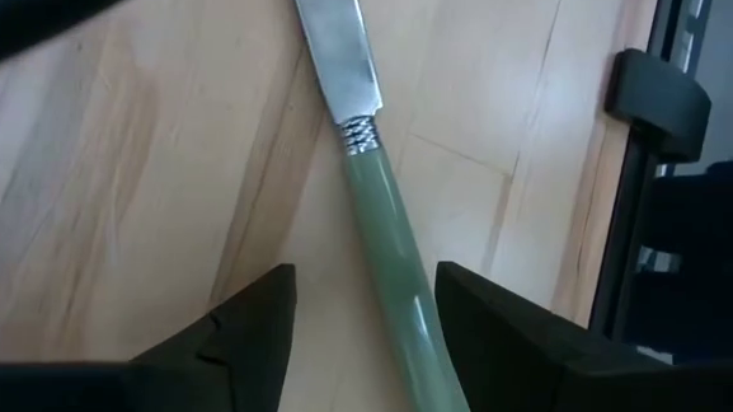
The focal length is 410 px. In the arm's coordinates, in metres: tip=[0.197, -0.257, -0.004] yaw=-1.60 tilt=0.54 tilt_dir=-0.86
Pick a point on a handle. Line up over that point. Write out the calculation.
Handle: pixel (393, 253)
Going straight down, the gripper lands at: (345, 276)
Error right in the image ≈ 0.010 m
Error up in the image ≈ 0.007 m
Image right, in the arm's axes = (cos(yaw), sin(yaw)) = (cos(-1.60), sin(-1.60)) = (-0.029, -1.000)
Image up, in the arm's axes = (-sin(yaw), cos(yaw)) = (1.000, -0.029)
Move = error right · image right + error up · image up = 0.010 · (-0.029, -1.000) + 0.007 · (1.000, -0.029) = (0.007, -0.010) m
Goal = tip + move = (0.197, -0.257) + (0.007, -0.010) = (0.204, -0.267) m
Distance to move = √(0.007² + (-0.010)²) = 0.012 m
Lined up before the move (within 0.02 m)? 0.012 < 0.02, so yes
